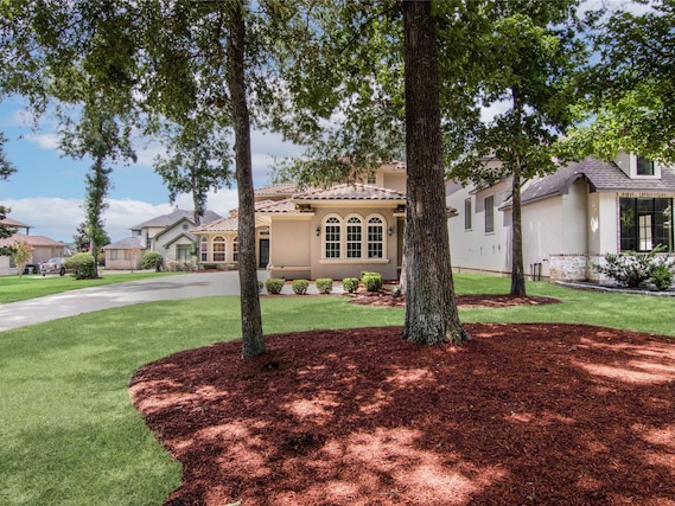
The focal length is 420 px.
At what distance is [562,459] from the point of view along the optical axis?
2.92 m

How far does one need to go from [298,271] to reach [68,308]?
30.3 ft

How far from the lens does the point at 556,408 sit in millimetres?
3621

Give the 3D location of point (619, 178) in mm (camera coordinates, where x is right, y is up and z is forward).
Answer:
(10970, 2900, 16344)

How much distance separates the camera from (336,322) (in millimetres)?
9141

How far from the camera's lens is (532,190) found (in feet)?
64.0

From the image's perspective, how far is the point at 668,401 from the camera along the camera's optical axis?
12.2ft

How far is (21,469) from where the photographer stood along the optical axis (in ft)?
11.1

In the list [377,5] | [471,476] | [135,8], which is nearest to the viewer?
[471,476]

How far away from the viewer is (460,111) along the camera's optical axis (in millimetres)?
9107

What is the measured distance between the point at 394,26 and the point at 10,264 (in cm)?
5197

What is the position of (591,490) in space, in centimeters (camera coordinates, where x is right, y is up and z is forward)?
(156, -146, 259)

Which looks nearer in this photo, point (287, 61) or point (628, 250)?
point (287, 61)

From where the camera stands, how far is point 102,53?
250 inches

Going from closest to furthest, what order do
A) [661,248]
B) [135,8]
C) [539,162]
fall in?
[135,8] → [539,162] → [661,248]

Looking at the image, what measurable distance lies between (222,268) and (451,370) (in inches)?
1227

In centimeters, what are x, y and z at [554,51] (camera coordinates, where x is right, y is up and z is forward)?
(584, 542, 1133)

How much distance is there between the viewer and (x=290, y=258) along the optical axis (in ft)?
64.0

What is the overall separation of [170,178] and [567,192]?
3231 cm

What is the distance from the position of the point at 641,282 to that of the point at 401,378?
1485 cm

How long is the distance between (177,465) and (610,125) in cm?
1006

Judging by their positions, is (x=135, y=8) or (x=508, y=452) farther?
(x=135, y=8)

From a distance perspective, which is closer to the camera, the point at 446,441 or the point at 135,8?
the point at 446,441
